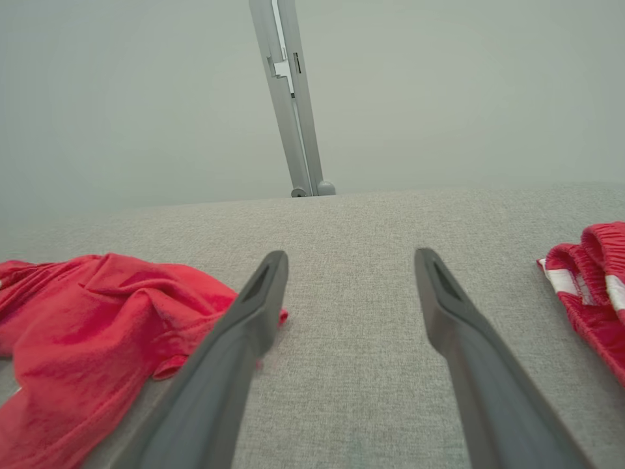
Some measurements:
1. Judging from the image, how far is the point at (555, 35) from the point at (427, 295)? Use inches. Roughly is fine. Number only.
25
2. What's nearer the camera in this picture, the point at (582, 65) or the point at (23, 54)?
point at (582, 65)
3. Tell me how far into the scene the point at (427, 295) sits, measured from the camera. Use inches. Roughly is fine. Number only.
4
4. Checking: how far is the point at (200, 101) from my camera right now? Use inches. Roughly is fine. Number only.
26
